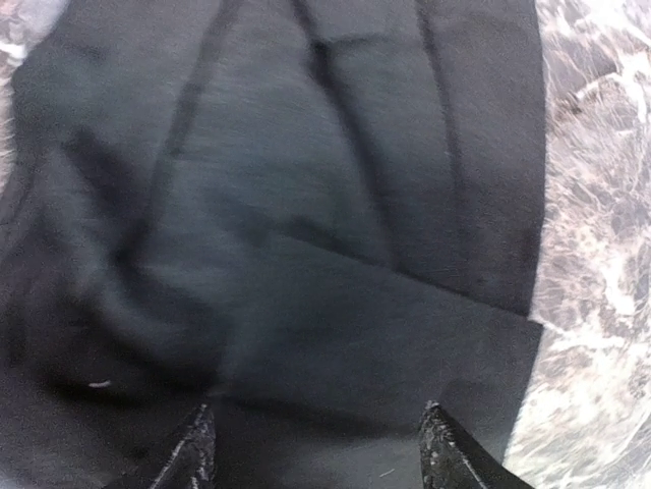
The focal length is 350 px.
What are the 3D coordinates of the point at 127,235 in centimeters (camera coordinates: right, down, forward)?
(-6.7, -0.3, 11.1)

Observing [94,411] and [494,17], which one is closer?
[94,411]

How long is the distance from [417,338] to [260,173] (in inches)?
3.15

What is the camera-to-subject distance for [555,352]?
121 millimetres

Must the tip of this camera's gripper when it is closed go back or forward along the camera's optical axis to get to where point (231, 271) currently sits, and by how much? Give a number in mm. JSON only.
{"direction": "forward", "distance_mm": 18}

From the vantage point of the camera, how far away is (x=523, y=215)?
0.402ft

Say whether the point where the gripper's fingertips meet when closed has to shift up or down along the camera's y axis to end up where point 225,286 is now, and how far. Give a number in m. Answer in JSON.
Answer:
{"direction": "up", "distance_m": 0.038}

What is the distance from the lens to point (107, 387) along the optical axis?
109mm

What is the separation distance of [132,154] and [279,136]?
58 millimetres

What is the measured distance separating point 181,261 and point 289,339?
4.5 cm

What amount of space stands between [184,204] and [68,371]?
84 millimetres

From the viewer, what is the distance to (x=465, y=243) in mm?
122

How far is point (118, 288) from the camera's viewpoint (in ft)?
0.354

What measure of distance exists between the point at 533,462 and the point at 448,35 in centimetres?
20.0

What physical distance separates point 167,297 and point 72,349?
0.168 ft

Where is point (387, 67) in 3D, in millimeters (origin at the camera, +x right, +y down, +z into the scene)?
(28, -70, 124)

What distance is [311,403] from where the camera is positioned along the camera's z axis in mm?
109

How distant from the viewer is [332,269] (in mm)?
117

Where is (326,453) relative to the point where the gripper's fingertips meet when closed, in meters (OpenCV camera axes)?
(0.003, 0.021, 0.014)

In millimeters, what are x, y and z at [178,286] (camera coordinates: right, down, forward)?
(-47, 14, 111)

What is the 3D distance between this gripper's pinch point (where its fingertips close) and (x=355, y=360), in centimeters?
2.7

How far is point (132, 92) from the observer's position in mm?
124

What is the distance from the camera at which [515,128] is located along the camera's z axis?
0.126 metres
